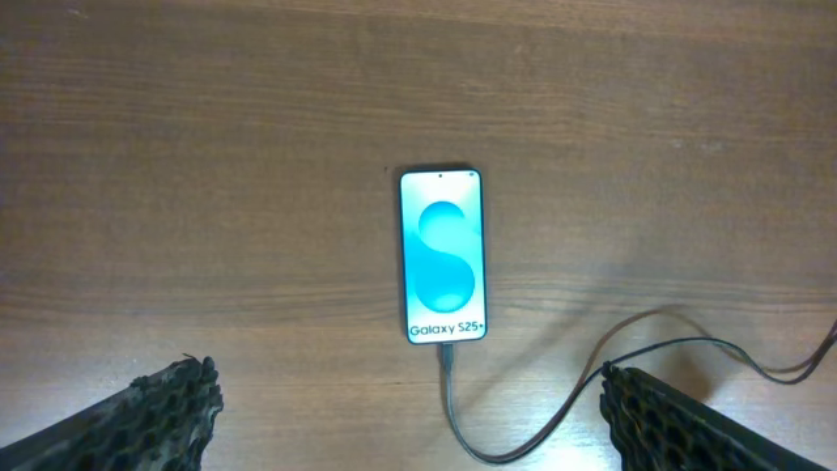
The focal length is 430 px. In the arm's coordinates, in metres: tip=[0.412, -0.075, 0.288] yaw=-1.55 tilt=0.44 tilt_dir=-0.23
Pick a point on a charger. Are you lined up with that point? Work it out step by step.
Charger: at (446, 385)
Where the gripper would land: (379, 261)
Gap right in the picture ≈ 0.066 m
Gap up in the picture ≈ -0.119 m
Picture right, in the arm's axes = (cos(yaw), sin(yaw)) = (cos(-1.55), sin(-1.55)) = (0.021, -1.000)
Picture up, in the arm's axes = (-sin(yaw), cos(yaw)) = (1.000, 0.021)
Move = gap right × picture right + gap up × picture up = 0.066 × (0.021, -1.000) + (-0.119) × (1.000, 0.021) = (-0.118, -0.068) m
Target = tip + move = (0.412, -0.075) + (-0.118, -0.068) = (0.294, -0.143) m
Distance to move = √((-0.118)² + (-0.068)²) = 0.136 m
Lined up (within 0.02 m)? 0.136 ≥ 0.02, so no
